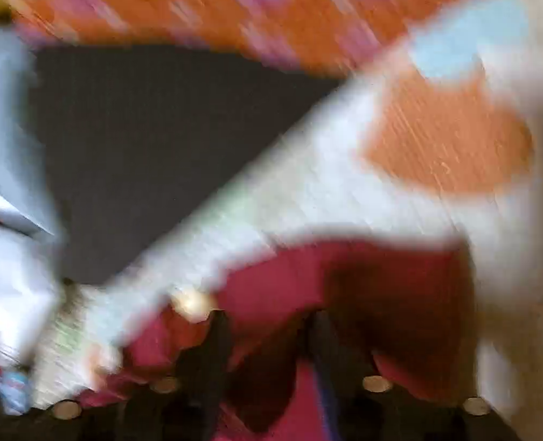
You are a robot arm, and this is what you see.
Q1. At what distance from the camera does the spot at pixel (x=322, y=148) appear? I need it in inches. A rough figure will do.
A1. 9

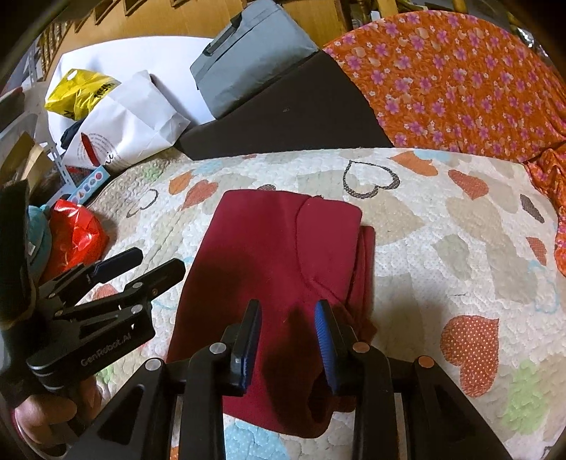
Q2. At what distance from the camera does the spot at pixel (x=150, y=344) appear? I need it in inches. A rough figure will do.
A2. 9

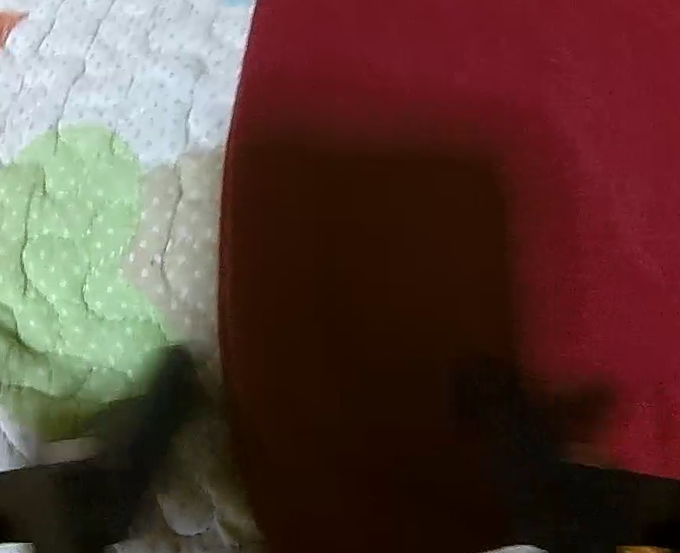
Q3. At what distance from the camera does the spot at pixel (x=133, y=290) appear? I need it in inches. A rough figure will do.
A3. 5

